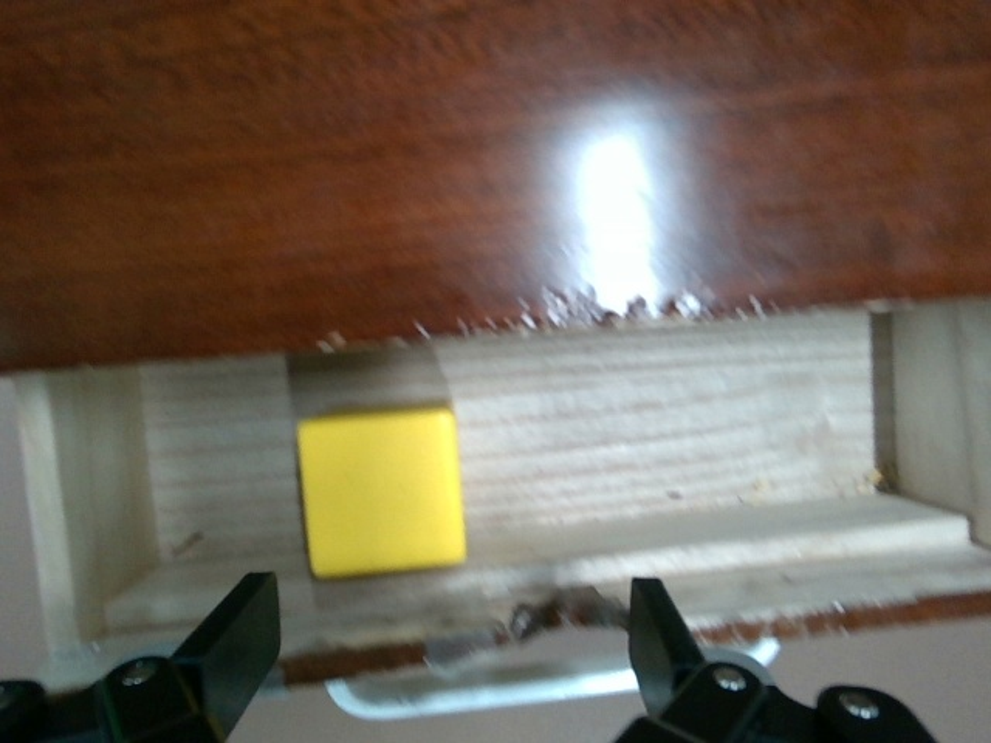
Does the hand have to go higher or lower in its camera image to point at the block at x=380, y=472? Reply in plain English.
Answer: The answer is up.
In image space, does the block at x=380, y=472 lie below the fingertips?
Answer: No.
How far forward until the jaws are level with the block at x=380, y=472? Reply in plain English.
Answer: 30 mm along the approach axis.
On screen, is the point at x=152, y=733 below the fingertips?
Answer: Yes.
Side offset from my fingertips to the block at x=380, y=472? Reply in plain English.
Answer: Around 27 mm to the left.
